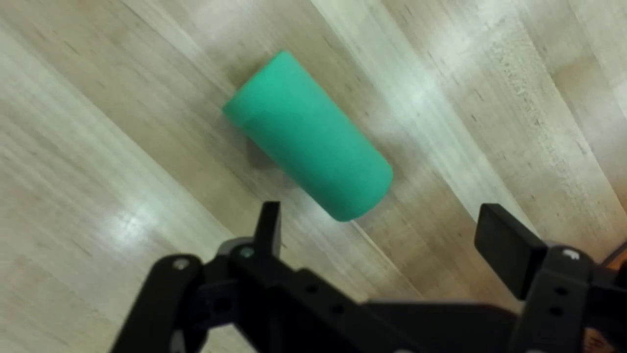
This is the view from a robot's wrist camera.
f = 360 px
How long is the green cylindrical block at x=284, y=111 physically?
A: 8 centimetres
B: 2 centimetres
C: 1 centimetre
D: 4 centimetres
A
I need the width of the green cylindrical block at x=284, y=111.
4 centimetres.
